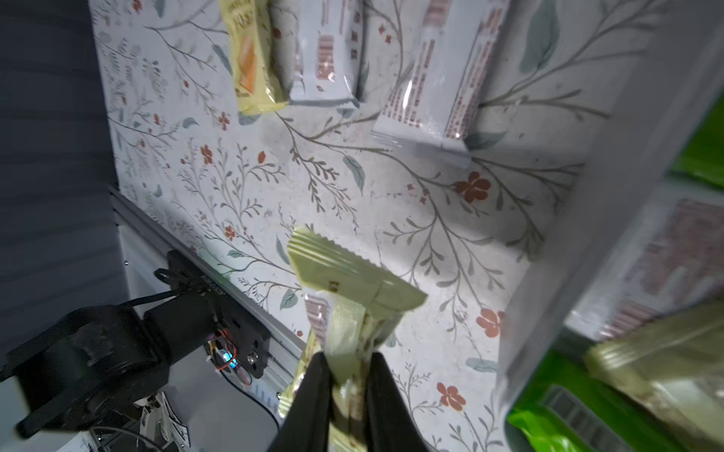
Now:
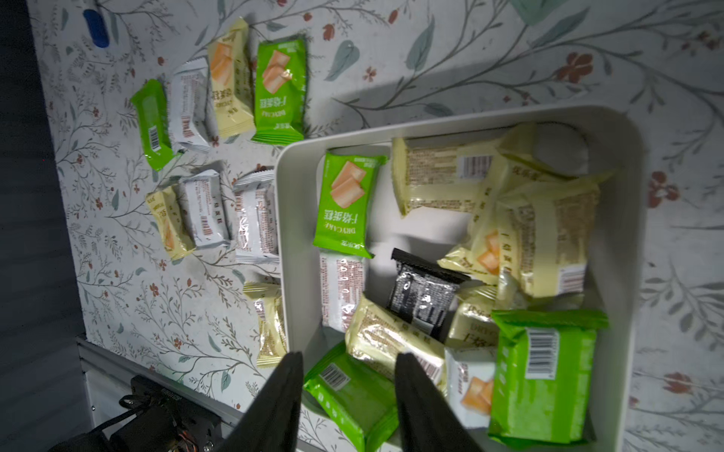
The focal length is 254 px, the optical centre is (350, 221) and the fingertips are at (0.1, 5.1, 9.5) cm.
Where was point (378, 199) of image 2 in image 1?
out of view
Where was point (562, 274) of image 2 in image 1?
out of view
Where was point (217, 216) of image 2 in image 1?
[352, 42]
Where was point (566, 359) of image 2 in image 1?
out of view
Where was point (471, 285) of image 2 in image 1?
out of view
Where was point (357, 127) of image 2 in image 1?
out of view
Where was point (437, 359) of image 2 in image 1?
out of view
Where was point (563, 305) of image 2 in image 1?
out of view
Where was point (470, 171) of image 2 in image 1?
out of view
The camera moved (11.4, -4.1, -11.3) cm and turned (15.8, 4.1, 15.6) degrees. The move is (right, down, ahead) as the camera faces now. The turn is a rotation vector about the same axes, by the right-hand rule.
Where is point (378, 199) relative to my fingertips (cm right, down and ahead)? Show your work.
Same point in image 1: out of view, so can't triangulate
Estimated depth ≈ 20.3 cm
Right of the camera ≈ 2.2 cm
Down from the camera ≈ -1.6 cm
Offset = (right, down, depth) - fingertips = (2.2, -1.6, 20.3) - (0.1, 5.1, 9.5) = (2.1, -6.7, 10.8) cm
Between the fingers? no
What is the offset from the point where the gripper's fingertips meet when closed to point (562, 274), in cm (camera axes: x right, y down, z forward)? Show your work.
Same point in image 1: out of view, so can't triangulate
Estimated depth ≈ 12.8 cm
Right of the camera ≈ 10.7 cm
Down from the camera ≈ 2.5 cm
Offset = (right, down, depth) - fingertips = (10.7, 2.5, 12.8) - (0.1, 5.1, 9.5) = (10.6, -2.6, 3.3) cm
Between the fingers? no
